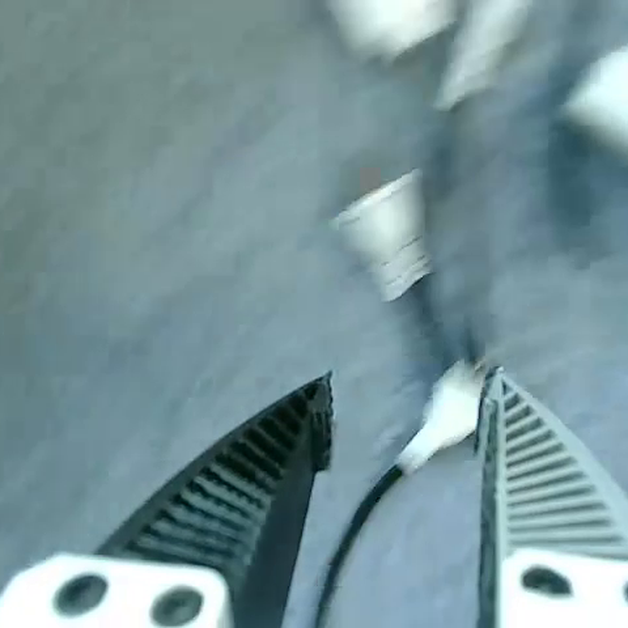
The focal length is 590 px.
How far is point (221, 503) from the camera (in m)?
0.10
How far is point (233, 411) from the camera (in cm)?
27.4
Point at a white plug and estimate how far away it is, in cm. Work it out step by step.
Location: (445, 416)
Endpoints: (427, 461), (476, 364)
Size in pixels = sqrt((476 - 427)^2 + (461 - 364)^2) = 109 px
True size: about 4.8 cm
Distance from the camera = focal length * true size / size in pixels = 590 * 4.8 / 109 = 26.0 cm
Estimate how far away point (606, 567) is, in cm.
7.6
